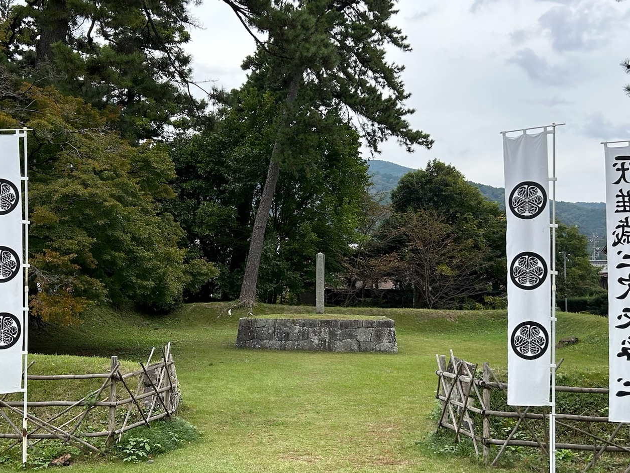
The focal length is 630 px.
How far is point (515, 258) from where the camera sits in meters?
6.72

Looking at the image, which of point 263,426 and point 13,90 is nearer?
point 263,426

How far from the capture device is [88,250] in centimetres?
1233

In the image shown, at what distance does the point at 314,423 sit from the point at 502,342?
577 inches

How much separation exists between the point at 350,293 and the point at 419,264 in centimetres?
418

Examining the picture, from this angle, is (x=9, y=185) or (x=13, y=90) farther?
(x=13, y=90)

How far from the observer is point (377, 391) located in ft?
37.6

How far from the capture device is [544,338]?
663 cm

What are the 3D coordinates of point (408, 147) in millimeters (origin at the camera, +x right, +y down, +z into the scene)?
(3505, -3351, 24494)

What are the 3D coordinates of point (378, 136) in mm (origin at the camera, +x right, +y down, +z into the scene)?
(2403, -3840, 24985)

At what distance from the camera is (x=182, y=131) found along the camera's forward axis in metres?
28.0

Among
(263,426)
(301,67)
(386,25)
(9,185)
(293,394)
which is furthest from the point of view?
(386,25)

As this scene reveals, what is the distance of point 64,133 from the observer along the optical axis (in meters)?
12.3

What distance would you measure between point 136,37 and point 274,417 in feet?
50.9

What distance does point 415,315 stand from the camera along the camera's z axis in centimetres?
2623

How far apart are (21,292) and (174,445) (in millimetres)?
2556

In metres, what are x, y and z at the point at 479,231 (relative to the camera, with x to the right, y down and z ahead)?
(7.98, -0.22, 31.84)

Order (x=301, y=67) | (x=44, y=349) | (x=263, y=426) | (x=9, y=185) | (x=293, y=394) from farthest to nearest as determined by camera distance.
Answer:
(x=301, y=67) → (x=44, y=349) → (x=293, y=394) → (x=263, y=426) → (x=9, y=185)

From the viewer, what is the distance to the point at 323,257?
2116cm

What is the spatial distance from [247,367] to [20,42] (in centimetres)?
1175

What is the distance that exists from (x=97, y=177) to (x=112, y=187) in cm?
40

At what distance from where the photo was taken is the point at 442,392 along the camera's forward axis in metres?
8.58
